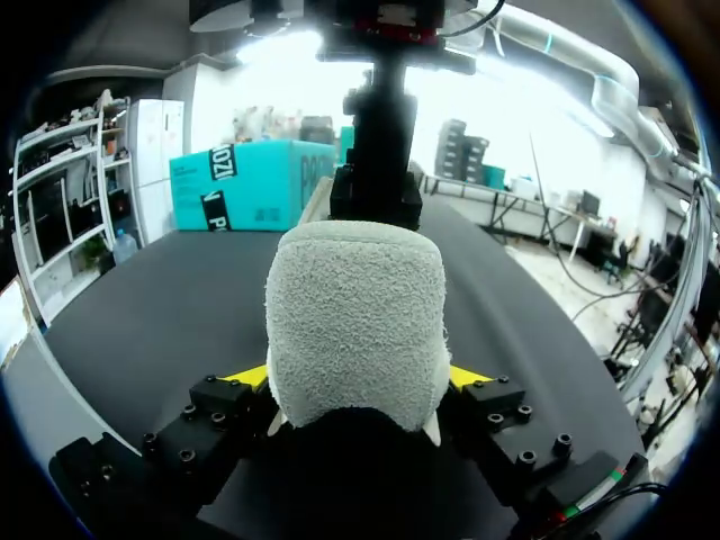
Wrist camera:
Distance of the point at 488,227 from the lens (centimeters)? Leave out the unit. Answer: 312.9
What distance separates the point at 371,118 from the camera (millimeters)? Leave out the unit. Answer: 80
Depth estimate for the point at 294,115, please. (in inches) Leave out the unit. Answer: 101.1
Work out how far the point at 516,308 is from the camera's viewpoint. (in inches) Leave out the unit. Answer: 9.0
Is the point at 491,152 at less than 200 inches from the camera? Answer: Yep
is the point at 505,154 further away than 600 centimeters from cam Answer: Nope
